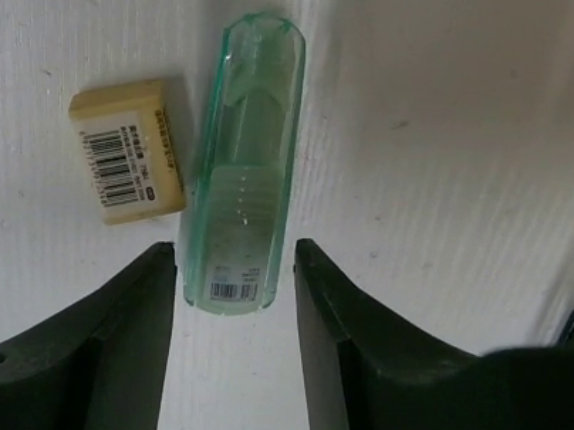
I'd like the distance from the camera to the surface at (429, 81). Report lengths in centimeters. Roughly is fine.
approx. 15 centimeters

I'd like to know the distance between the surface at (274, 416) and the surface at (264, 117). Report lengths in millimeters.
approx. 123 millimeters

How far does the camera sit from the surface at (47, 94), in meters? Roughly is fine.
approx. 0.13 meters

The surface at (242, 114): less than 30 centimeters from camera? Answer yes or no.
yes

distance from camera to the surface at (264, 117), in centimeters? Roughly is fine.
approx. 14 centimeters

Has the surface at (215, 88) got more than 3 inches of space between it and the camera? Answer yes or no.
yes

